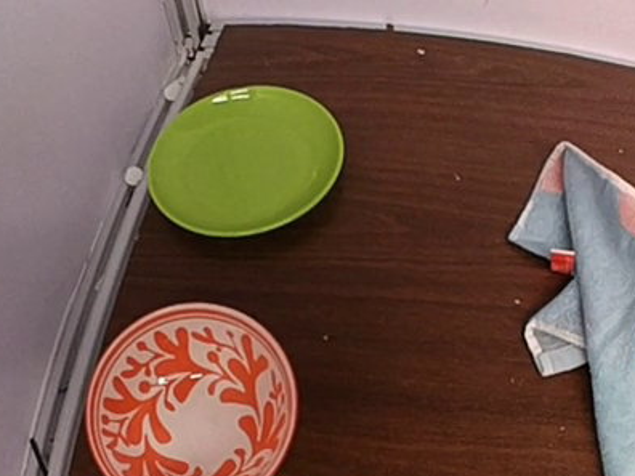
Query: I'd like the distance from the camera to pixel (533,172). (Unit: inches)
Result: 15.9 inches or so.
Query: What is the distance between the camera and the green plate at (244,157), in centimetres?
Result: Close to 41.7 centimetres.
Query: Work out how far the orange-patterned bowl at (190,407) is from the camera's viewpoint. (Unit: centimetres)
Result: Somewhere near 30.3 centimetres.
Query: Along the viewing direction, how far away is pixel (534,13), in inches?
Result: Somewhere near 19.4 inches.
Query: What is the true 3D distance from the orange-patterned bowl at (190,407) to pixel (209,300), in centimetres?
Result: 8.0 centimetres or so.
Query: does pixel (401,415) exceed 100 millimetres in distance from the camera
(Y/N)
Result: Y.
